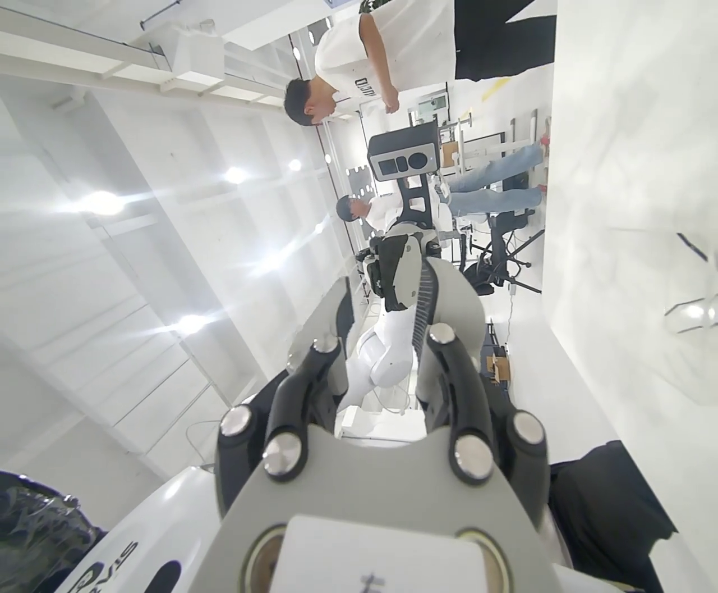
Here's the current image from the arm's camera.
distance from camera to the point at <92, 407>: 326 cm
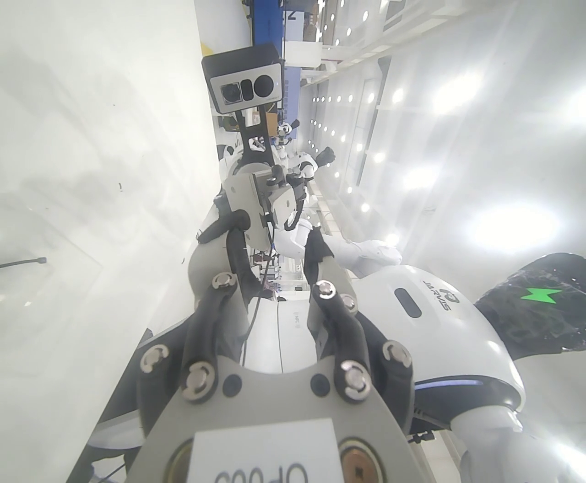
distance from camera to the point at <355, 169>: 617 cm
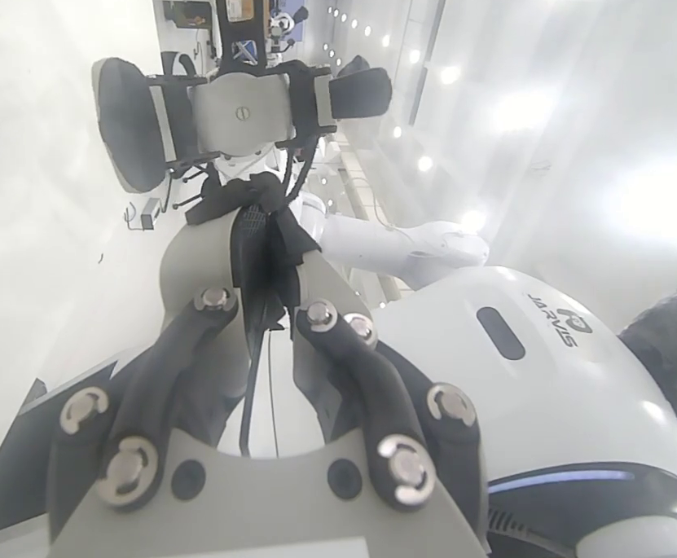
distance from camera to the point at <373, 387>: 8 cm
